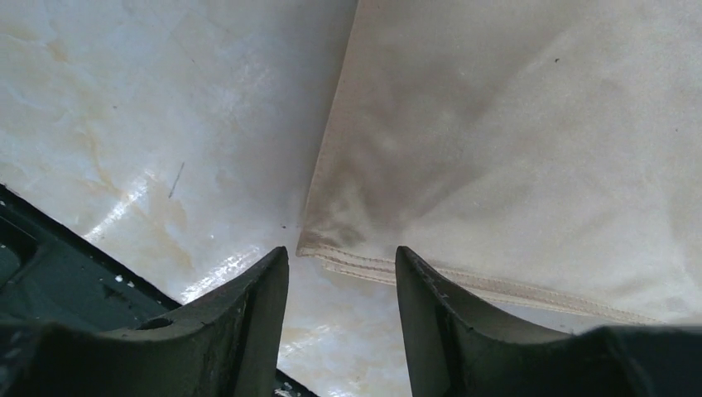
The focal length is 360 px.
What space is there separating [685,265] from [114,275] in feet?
0.929

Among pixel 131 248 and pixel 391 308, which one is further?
pixel 391 308

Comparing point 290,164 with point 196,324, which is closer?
point 196,324

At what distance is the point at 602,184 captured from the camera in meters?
0.151

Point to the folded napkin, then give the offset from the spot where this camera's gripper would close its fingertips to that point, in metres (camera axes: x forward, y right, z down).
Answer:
[513, 149], offset (-0.007, 0.069, -0.041)

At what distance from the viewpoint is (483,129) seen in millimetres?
138

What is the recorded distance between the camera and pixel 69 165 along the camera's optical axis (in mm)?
145

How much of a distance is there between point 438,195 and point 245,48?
0.094 m

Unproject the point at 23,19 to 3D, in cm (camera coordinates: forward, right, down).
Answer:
(11.7, -10.8, -6.0)

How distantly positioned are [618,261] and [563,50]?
0.371 ft

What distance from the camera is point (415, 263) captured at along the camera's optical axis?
118 mm

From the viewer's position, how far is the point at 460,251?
0.170 meters

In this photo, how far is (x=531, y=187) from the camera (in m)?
0.152

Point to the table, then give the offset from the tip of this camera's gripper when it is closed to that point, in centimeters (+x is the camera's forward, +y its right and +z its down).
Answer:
(124, 99), offset (-1.8, -8.0, -5.8)

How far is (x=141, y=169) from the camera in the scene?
0.481 ft

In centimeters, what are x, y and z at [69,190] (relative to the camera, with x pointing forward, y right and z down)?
(15.1, -12.1, -0.4)

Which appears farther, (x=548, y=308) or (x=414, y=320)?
(x=548, y=308)

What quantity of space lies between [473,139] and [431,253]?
59mm

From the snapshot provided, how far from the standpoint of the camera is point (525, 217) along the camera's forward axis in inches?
6.29
